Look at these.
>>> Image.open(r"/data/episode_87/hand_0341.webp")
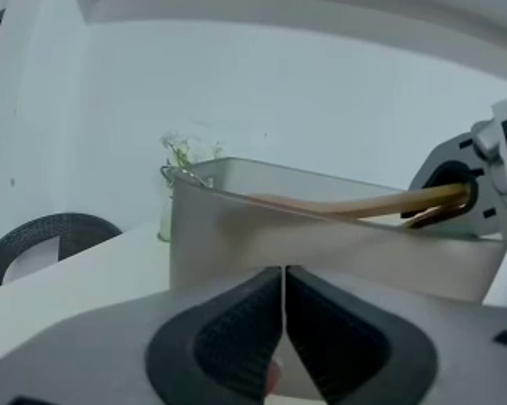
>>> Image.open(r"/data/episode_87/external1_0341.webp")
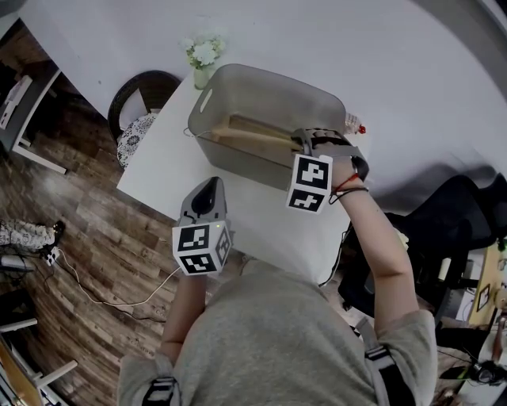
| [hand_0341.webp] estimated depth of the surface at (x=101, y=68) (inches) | 25.0 |
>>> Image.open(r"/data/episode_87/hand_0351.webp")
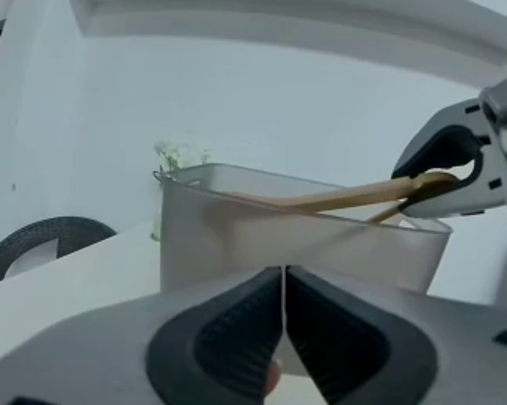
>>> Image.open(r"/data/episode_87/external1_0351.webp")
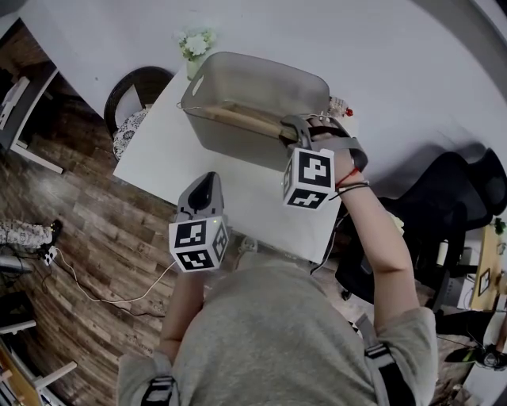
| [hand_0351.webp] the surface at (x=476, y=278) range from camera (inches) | 22.1 |
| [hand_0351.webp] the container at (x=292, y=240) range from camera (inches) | 9.3 |
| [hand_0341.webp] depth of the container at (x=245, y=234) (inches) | 7.4 |
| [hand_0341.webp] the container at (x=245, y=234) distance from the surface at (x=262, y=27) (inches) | 21.4 |
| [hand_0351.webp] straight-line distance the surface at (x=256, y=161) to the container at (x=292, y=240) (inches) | 16.4 |
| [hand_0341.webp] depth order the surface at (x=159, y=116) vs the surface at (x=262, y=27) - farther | surface at (x=159, y=116) |
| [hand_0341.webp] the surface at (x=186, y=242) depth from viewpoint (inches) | 8.2 |
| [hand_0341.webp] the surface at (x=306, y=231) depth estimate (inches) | 6.9 |
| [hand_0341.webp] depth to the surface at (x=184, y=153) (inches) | 18.2 |
